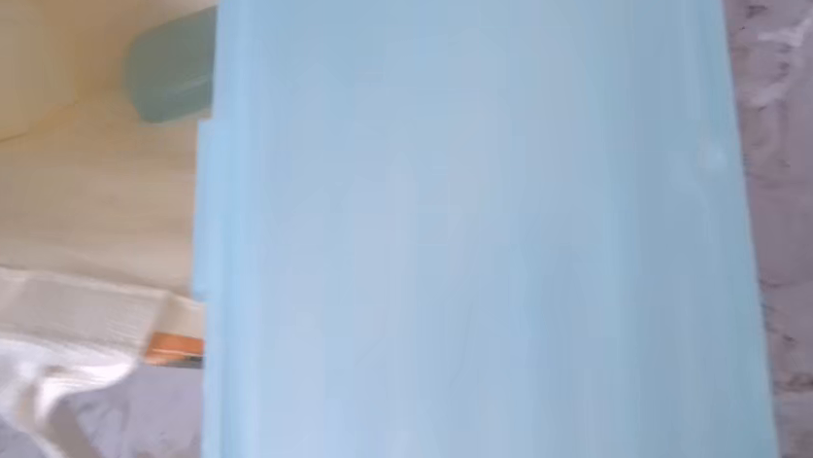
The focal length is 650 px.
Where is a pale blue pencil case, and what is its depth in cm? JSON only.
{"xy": [487, 191], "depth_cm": 8.6}
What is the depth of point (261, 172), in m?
0.09
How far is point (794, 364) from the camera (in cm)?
31.5
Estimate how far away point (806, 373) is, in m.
0.31
